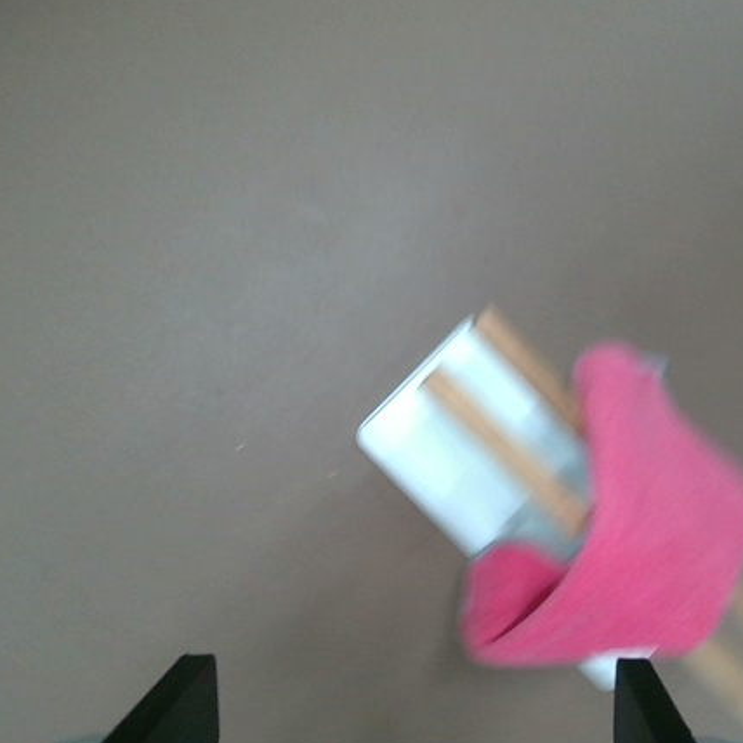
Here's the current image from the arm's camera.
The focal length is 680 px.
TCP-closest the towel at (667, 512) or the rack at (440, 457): The towel
